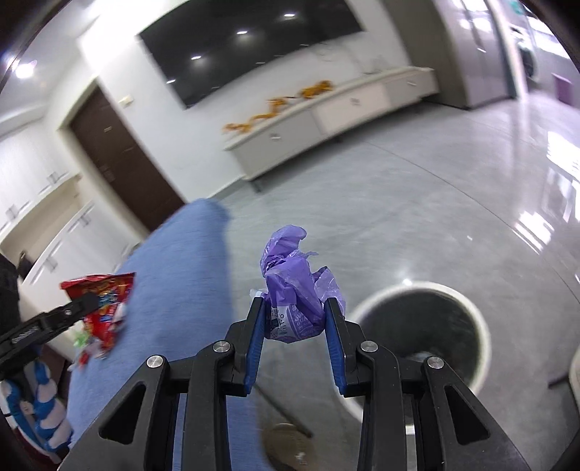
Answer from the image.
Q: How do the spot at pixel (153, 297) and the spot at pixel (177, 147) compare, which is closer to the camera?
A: the spot at pixel (153, 297)
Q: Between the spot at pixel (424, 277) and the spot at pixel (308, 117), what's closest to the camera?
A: the spot at pixel (424, 277)
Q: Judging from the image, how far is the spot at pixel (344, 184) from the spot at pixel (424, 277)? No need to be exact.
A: about 72 centimeters
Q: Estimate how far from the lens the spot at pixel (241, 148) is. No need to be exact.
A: about 136 centimeters
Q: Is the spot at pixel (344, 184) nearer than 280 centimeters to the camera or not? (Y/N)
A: Y
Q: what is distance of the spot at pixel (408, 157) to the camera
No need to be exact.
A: about 106 centimeters
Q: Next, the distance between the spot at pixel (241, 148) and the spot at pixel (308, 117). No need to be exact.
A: about 49 centimeters
